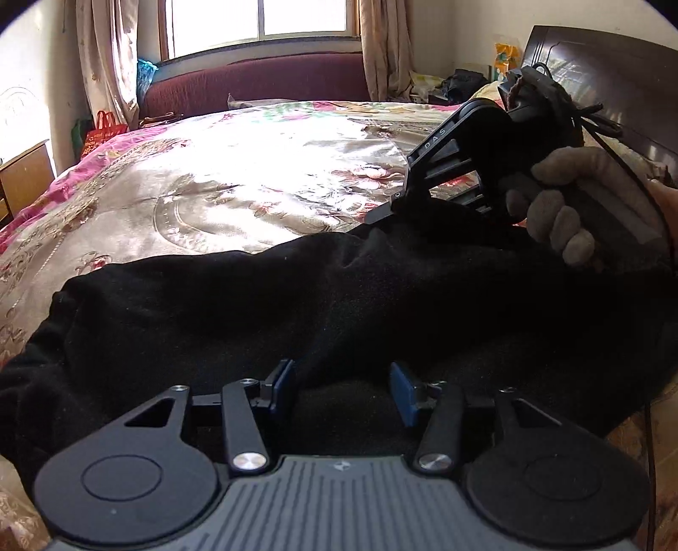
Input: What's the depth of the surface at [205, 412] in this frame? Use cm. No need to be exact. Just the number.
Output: 9
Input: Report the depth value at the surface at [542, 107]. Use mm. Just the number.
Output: 159
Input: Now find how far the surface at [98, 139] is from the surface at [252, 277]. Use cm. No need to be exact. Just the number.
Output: 230
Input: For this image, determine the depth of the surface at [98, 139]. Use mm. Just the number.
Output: 1452
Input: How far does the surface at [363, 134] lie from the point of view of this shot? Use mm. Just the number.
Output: 610
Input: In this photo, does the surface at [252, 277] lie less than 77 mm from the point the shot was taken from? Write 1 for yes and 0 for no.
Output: 0
